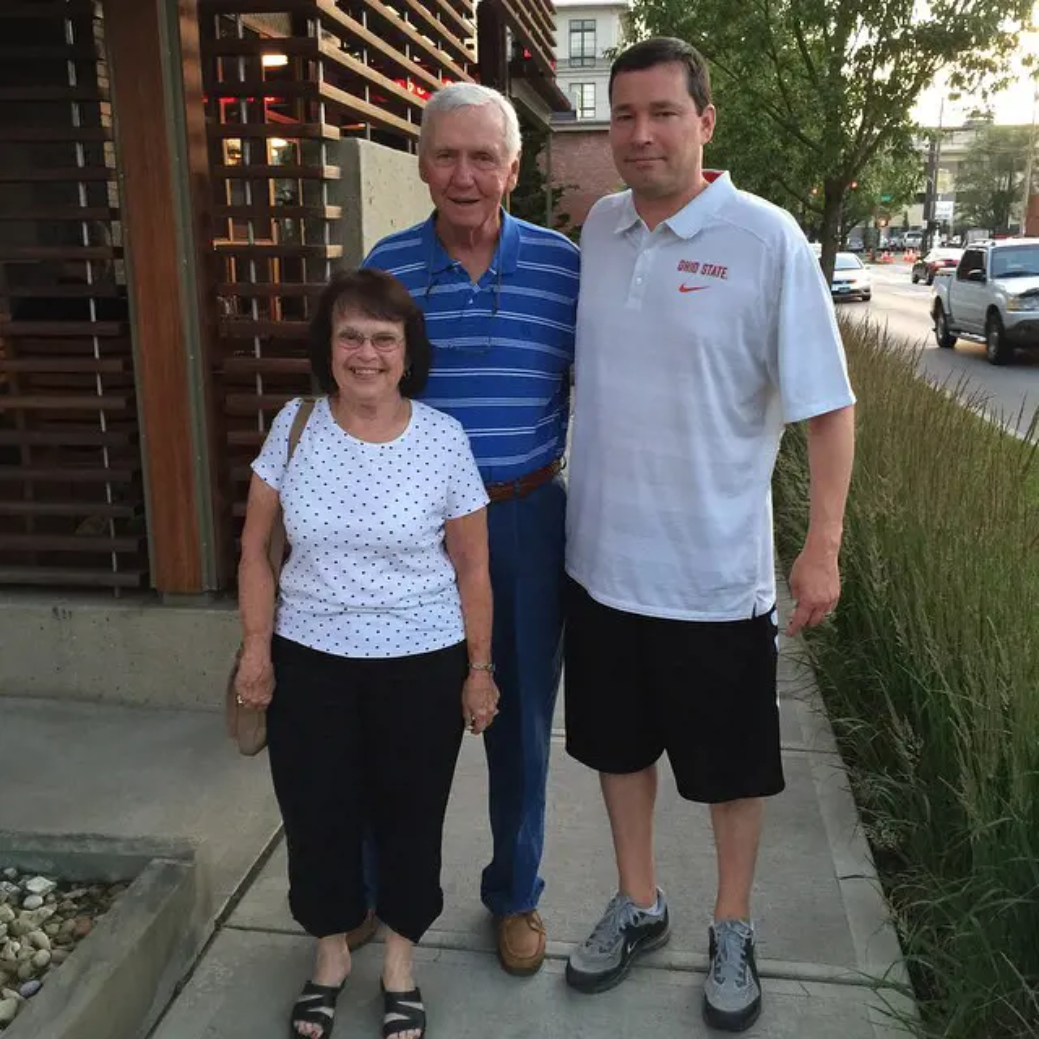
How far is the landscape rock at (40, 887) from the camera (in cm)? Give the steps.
Edges: (24, 886), (56, 886)
Real span ≈ 7.9 cm
Span in the image = 56 − 24 = 32 px
Focal length ≈ 1100 px
Depth = focal length × real span / span in the image = 1100 × 7.9 / 32 = 271.6 cm
